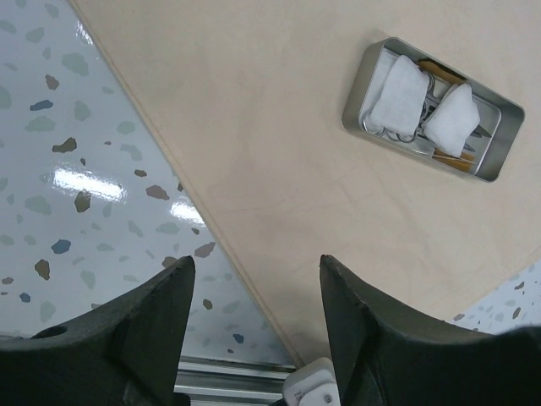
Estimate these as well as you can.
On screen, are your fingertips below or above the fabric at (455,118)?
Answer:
below
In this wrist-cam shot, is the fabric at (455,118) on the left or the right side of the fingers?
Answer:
right
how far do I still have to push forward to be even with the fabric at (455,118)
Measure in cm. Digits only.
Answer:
21.9
